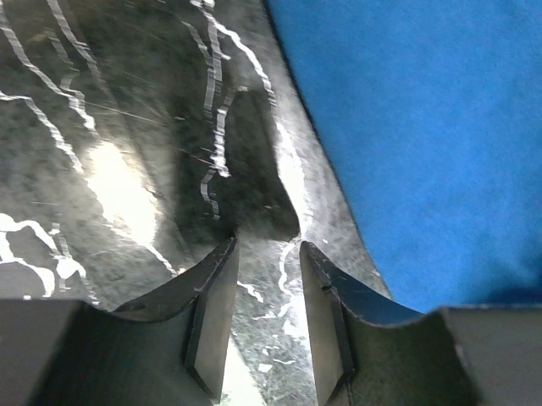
[INFO] farther from viewpoint the spot at pixel <457, 205> vs the spot at pixel <303, 369>: the spot at pixel <303, 369>
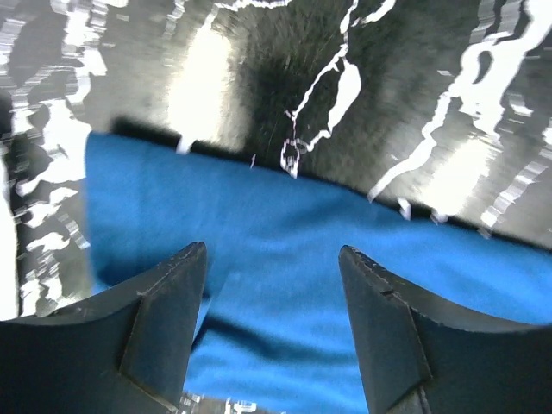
[INFO] farther from viewpoint the spot at pixel <31, 220> vs the spot at pixel <343, 153>: the spot at pixel <31, 220>
